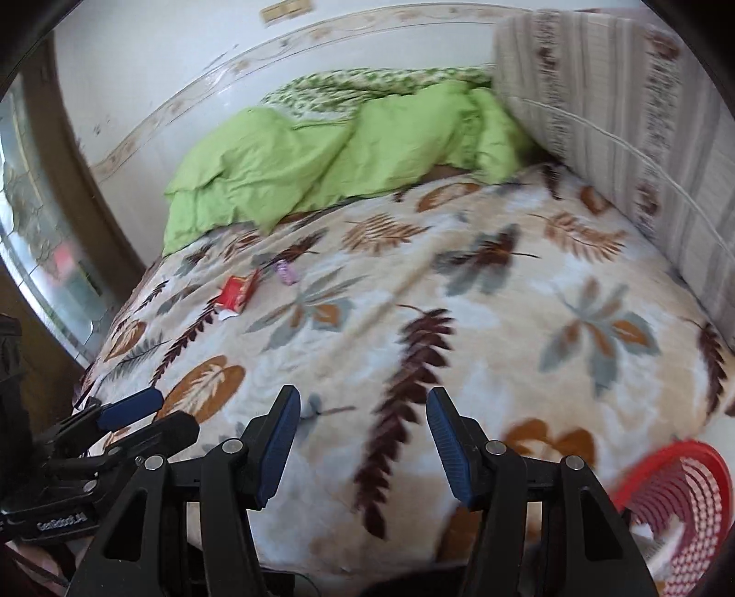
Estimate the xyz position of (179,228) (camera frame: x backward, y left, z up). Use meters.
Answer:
(-0.701, 0.556, 0.269)

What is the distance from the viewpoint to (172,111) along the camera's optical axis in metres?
0.670

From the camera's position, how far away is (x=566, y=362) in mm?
204

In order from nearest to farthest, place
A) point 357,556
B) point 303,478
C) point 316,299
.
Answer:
point 357,556 → point 303,478 → point 316,299

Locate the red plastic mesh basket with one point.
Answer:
(675, 496)

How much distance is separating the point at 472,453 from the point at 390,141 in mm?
665

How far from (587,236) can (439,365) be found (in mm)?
327

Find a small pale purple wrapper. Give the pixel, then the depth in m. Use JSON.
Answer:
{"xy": [286, 272], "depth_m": 0.422}

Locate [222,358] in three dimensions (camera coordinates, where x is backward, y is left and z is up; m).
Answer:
(-0.344, 0.187, -0.056)

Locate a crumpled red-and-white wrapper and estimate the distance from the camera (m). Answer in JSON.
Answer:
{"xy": [237, 293], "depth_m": 0.432}

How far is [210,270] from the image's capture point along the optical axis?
1.901 feet

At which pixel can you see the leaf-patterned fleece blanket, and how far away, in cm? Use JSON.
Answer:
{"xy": [460, 322], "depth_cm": 27.9}

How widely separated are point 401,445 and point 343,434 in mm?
51

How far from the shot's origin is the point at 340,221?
54.7cm

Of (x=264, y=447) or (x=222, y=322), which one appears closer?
(x=264, y=447)

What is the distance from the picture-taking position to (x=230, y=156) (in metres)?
0.572

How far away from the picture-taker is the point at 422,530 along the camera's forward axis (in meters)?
0.160

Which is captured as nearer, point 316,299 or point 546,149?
point 316,299

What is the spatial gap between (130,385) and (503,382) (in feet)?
1.762

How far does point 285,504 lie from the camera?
193 mm

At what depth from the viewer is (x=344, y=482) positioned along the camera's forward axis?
0.197 metres
